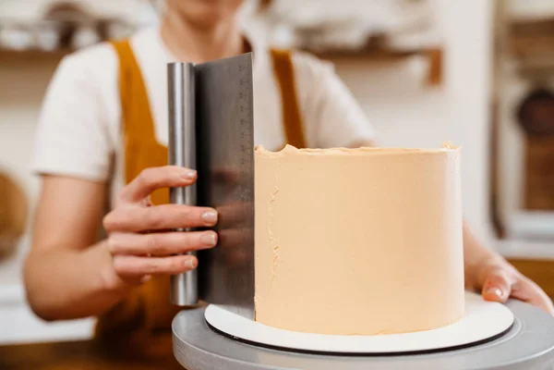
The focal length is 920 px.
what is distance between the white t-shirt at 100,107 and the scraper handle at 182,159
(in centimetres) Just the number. 41.1
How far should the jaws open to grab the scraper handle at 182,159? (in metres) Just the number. 0.022
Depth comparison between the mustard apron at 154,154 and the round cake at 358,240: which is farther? mustard apron
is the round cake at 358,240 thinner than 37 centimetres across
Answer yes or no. Yes
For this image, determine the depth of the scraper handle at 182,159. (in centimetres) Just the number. 77.9
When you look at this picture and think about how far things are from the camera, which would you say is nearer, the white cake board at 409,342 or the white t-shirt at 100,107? white cake board
